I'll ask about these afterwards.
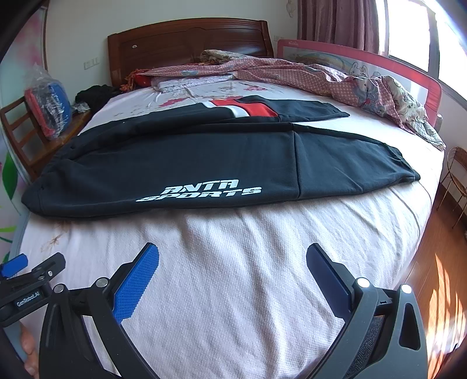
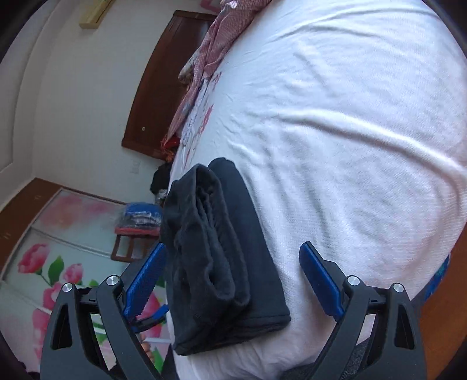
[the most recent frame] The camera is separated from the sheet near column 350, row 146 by 10.4 cm.
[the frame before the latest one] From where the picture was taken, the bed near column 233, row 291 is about 13.7 cm away.
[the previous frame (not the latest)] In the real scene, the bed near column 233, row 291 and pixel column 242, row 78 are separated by 105.1 cm, point to point.
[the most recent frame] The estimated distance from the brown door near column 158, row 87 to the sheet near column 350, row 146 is 201.5 cm.
